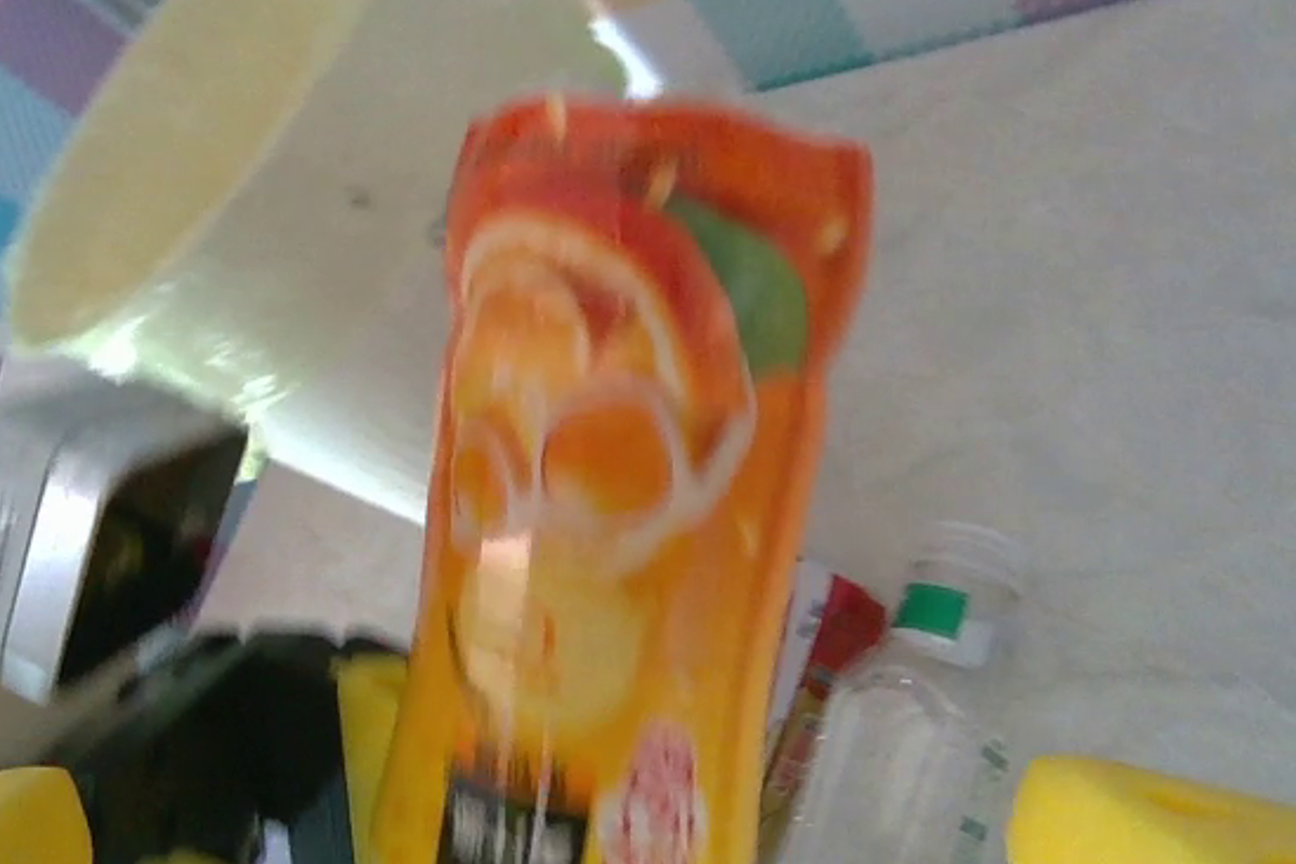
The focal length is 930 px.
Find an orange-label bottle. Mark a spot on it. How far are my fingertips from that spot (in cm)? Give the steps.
Where the fingertips would meet: pixel (544, 811), depth ≈ 9.3 cm
Orange-label bottle: pixel (652, 263), depth ≈ 12.3 cm
Forward = object depth - fingertip depth = 12.3 - 9.3 = 3.0 cm
Right of the fingertips ≈ 1.5 cm
Down from the fingertips ≈ -6.1 cm
Straight-line distance = sqrt(forward^2 + right^2 + down^2) = sqrt(3.0^2 + 1.5^2 + (-6.1)^2) = 7.0 cm
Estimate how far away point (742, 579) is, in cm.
13.3
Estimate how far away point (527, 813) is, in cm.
13.4
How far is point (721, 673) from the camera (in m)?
0.134
